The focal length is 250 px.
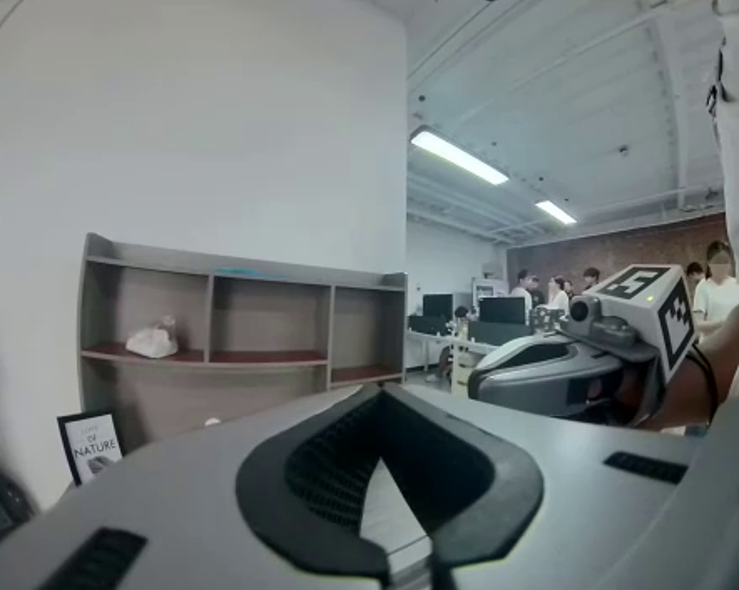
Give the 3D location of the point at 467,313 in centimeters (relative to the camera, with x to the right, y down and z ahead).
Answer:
(141.7, 29.1, 355.3)

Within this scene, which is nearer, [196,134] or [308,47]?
[196,134]

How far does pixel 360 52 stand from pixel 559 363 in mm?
1398

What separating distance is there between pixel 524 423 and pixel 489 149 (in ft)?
10.285

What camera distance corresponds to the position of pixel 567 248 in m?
4.361

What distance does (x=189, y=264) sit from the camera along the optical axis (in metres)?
0.608

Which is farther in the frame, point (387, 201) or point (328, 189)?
point (387, 201)

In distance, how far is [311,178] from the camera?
31.04 inches

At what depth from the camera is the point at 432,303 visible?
3.757 metres

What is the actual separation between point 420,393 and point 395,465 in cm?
3.3

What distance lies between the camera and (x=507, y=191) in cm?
330.1

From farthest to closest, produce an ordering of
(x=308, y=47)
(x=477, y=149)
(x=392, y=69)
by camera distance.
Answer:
(x=477, y=149)
(x=392, y=69)
(x=308, y=47)

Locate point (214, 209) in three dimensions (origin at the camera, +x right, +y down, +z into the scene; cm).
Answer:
(-45.6, -23.7, 64.5)

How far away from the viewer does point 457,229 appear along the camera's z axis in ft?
15.502

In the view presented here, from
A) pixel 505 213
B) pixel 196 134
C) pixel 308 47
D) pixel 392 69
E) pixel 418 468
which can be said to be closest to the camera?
pixel 418 468

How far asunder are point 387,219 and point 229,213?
22.16 inches

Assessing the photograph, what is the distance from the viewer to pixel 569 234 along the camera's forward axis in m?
4.254

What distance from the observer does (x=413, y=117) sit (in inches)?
78.95

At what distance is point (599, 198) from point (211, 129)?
503.4cm

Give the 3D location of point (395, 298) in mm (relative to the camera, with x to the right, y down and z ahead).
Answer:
(87, 12, 850)

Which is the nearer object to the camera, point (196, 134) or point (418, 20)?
point (196, 134)

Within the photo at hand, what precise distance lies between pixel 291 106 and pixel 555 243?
5.737 m

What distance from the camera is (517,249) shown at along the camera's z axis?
527.1cm
